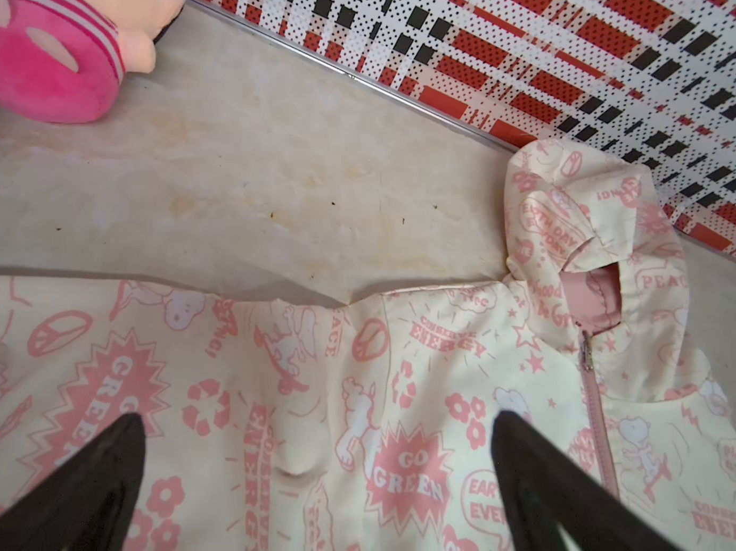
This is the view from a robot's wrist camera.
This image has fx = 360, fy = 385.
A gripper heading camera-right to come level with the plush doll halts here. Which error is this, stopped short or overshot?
Overshot.
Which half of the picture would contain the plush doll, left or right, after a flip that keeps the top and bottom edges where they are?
Right.
